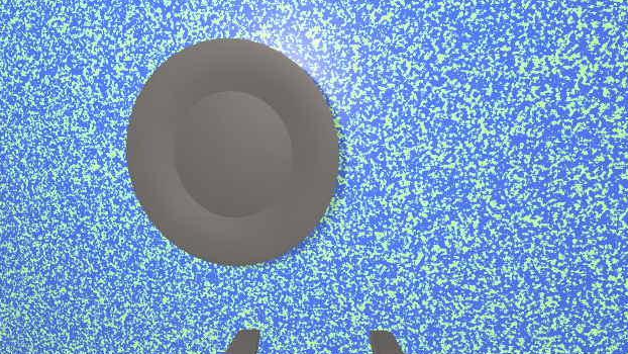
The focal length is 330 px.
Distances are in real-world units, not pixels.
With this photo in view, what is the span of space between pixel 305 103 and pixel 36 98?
36.8 centimetres

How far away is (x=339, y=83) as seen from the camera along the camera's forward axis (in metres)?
0.37

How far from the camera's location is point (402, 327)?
1.264ft

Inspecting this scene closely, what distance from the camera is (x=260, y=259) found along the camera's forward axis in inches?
15.30

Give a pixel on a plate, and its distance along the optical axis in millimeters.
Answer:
(232, 152), 394 millimeters

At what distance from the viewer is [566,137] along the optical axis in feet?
1.09

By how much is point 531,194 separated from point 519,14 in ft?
0.59

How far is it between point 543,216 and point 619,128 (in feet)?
0.35

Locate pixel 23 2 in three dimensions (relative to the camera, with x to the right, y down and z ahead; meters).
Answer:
(-0.375, -0.225, 0.427)

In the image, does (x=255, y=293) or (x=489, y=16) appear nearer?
(x=489, y=16)

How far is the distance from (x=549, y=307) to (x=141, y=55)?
0.55 meters

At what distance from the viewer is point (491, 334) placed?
36.8 centimetres

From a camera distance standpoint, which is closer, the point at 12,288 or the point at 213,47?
the point at 213,47

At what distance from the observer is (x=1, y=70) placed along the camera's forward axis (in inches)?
17.54

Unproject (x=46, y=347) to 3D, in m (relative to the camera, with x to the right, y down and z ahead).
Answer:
(-0.392, 0.249, 0.487)

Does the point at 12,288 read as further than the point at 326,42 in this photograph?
Yes

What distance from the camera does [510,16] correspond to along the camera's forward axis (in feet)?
1.08

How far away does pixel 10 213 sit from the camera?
0.47 metres
